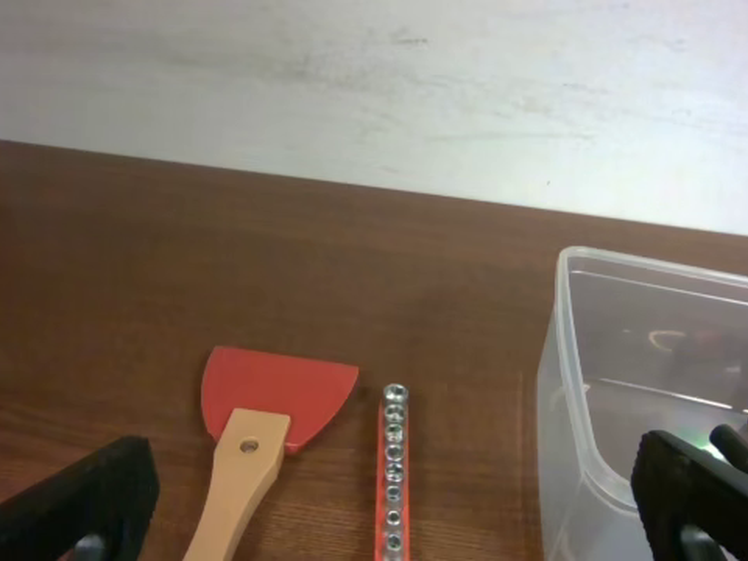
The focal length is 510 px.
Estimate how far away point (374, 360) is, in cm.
36.5
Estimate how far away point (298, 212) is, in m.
0.55
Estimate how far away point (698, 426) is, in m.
0.34
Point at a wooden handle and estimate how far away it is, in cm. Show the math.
Pixel: (250, 444)
Edge pixels: (211, 481), (262, 495)
Span in pixels = sqrt((262 - 211)^2 + (495 - 481)^2) = 53 px
Real span: about 2.6 cm
Depth = focal length * real span / span in pixels = 510 * 2.6 / 53 = 25.0 cm
